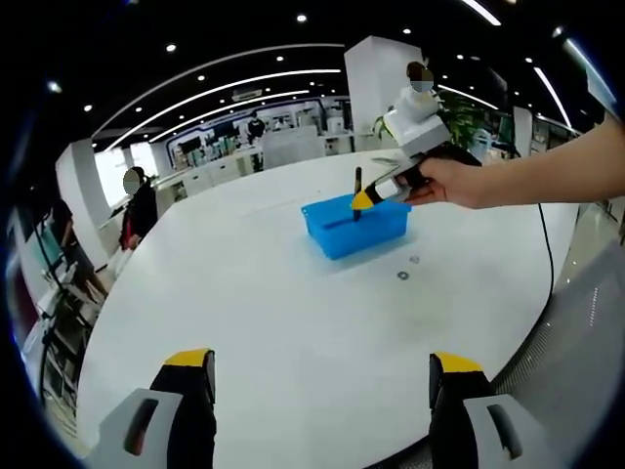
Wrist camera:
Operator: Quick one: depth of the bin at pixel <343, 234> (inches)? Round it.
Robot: About 12 inches
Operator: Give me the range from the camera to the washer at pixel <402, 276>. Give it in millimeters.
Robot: About 278 millimeters
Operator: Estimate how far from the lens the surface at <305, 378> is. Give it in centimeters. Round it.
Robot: About 18 centimeters
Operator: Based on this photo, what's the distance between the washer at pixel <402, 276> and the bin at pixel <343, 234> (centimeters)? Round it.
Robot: About 11 centimeters
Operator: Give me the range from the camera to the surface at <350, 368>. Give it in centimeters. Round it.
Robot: About 18 centimeters
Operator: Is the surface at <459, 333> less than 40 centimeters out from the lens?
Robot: Yes
